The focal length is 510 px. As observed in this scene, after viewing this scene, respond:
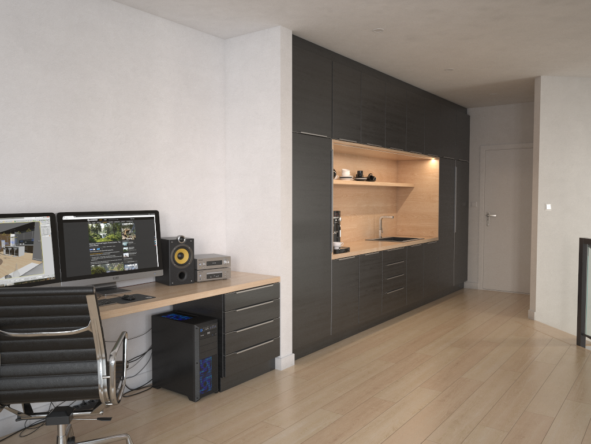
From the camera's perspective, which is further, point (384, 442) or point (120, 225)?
point (120, 225)

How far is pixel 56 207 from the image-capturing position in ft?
10.4

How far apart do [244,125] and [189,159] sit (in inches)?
21.5

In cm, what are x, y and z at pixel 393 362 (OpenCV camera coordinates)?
(82, 117, 428)

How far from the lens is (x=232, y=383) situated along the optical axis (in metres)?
3.71

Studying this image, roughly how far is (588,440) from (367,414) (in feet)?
4.11

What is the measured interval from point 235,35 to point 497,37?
2176 millimetres

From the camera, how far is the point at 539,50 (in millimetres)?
4615

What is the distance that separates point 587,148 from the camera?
572 cm

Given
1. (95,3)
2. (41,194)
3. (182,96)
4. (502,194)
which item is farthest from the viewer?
(502,194)

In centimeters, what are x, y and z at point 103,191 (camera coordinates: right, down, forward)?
(-129, -21, 344)

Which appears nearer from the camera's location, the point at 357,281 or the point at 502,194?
the point at 357,281

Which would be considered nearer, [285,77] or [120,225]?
[120,225]

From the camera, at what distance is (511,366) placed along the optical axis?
164 inches

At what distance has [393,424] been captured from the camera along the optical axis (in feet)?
10.2

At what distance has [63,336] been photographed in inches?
90.7

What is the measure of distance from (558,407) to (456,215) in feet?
13.7

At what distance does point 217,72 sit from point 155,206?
128 centimetres

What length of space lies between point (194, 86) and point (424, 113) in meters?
3.24

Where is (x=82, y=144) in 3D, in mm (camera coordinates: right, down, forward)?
(-1377, -499, 3314)

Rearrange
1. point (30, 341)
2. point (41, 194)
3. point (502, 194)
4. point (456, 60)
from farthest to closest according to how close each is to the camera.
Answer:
point (502, 194) → point (456, 60) → point (41, 194) → point (30, 341)

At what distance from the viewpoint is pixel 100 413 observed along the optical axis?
2514 millimetres

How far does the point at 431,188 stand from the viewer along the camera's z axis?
6.77 meters
